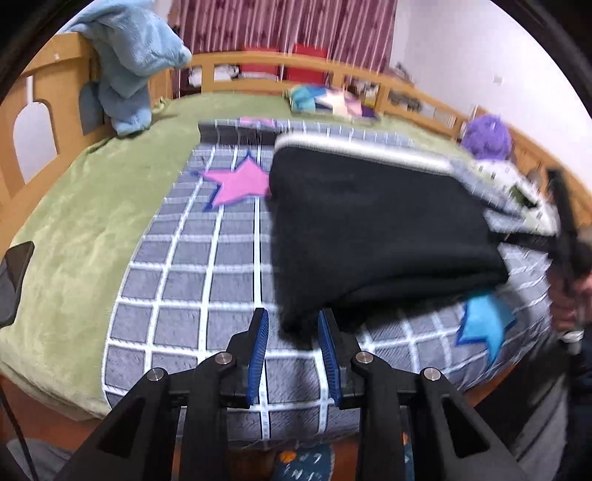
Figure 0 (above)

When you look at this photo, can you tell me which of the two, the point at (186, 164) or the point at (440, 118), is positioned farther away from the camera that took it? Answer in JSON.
{"estimate": "point at (440, 118)"}
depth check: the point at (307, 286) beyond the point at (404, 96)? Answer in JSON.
{"estimate": false}
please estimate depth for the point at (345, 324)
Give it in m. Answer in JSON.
{"estimate_m": 0.173}
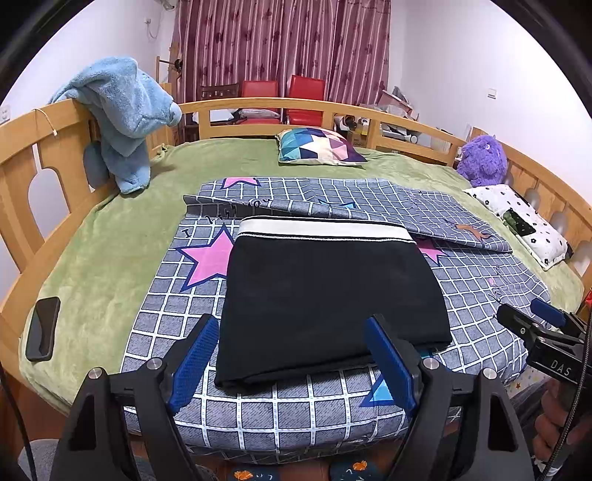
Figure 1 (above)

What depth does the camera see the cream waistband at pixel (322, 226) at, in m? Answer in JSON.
{"estimate_m": 0.392}
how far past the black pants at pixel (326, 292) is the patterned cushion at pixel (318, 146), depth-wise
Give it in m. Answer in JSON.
{"estimate_m": 0.532}
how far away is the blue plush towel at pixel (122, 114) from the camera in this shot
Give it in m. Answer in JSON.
{"estimate_m": 0.410}
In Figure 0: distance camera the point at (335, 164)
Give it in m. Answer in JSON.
{"estimate_m": 0.278}
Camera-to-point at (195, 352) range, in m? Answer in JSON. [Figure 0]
{"estimate_m": 0.141}
